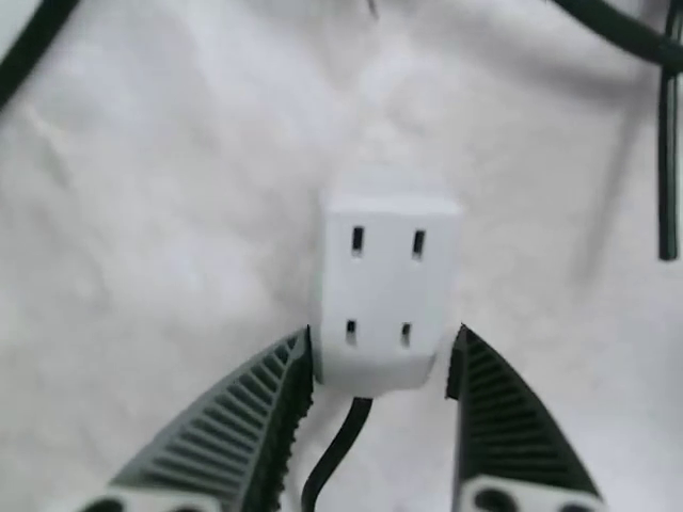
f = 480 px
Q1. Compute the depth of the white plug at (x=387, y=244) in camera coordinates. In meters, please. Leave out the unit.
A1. 0.096

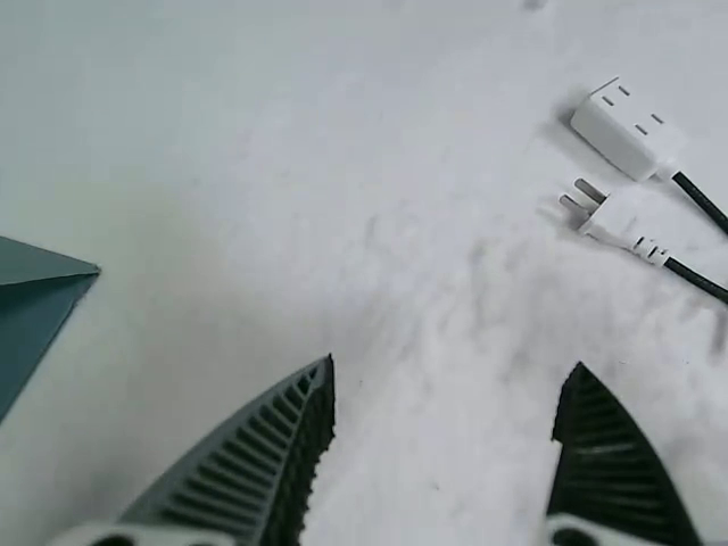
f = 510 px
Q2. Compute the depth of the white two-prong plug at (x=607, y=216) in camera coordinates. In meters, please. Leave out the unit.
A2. 0.231

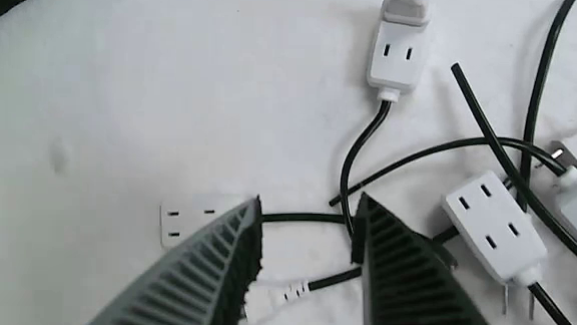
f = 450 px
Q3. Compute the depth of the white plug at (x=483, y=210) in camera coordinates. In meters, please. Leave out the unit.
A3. 0.221

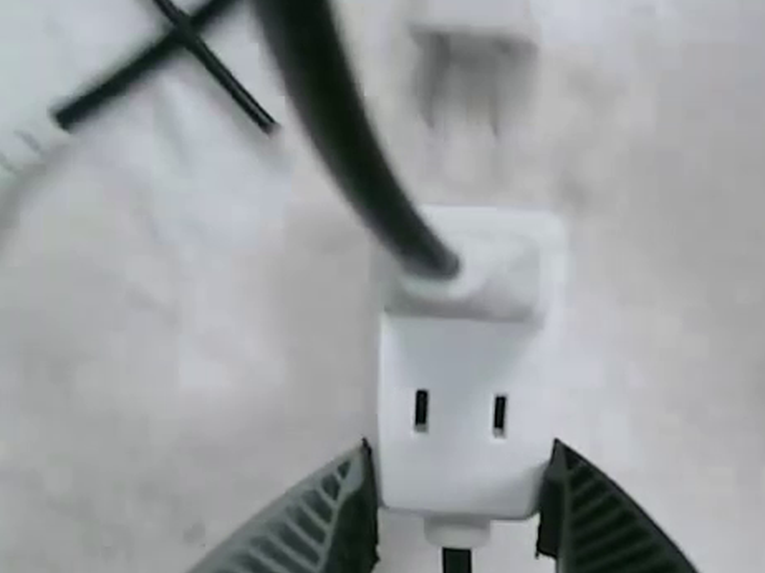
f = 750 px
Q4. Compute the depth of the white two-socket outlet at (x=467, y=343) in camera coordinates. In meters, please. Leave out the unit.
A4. 0.113

